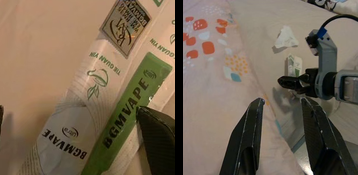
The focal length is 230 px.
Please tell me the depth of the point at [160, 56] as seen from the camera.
approx. 114 millimeters

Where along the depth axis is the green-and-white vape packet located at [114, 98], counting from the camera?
approx. 110 millimeters

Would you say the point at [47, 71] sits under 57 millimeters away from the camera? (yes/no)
no

